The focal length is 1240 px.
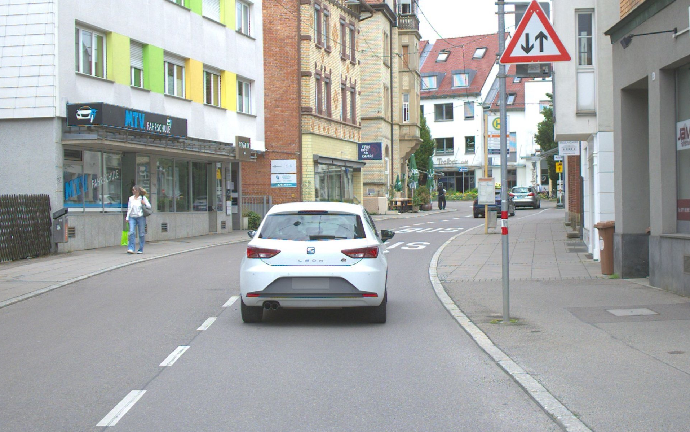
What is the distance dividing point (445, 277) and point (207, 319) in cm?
818

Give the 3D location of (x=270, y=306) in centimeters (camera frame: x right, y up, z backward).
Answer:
(-83, -100, -1378)

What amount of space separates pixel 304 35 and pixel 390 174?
17160mm

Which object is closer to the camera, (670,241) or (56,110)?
(670,241)

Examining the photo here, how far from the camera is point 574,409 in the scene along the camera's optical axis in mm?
8908

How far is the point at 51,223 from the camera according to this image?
30536mm

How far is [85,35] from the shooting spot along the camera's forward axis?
32.4 m

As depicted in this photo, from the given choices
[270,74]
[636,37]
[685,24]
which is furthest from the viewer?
[270,74]

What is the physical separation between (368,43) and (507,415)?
190ft

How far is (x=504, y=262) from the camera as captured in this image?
86.8 feet

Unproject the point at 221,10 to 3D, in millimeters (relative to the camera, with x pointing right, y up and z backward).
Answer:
(-4388, 7251, -43858)

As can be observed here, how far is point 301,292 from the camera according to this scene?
13637 mm

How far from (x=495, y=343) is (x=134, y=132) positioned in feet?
71.9

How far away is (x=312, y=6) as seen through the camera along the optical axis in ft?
185

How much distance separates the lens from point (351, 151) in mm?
61439

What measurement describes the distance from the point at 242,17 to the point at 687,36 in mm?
30253

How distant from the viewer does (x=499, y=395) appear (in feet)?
31.7

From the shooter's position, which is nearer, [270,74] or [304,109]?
[270,74]

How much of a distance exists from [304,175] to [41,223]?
27335 mm

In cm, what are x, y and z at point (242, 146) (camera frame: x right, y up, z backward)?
(-352, 237, -4230)

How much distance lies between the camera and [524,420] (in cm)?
863

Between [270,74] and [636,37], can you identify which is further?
[270,74]

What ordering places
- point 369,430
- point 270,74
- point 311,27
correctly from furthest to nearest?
1. point 311,27
2. point 270,74
3. point 369,430
